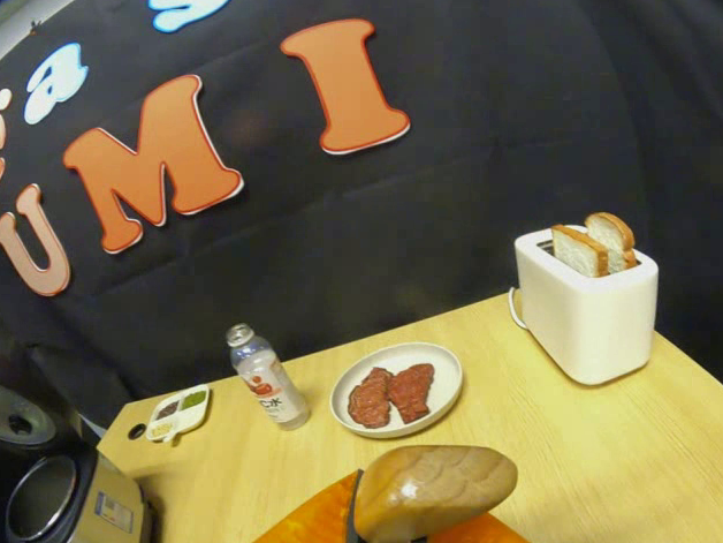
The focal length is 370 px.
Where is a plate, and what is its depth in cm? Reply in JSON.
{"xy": [396, 356], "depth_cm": 57.2}
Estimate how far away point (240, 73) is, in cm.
46.5
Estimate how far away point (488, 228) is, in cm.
63.6
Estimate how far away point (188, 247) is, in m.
0.61
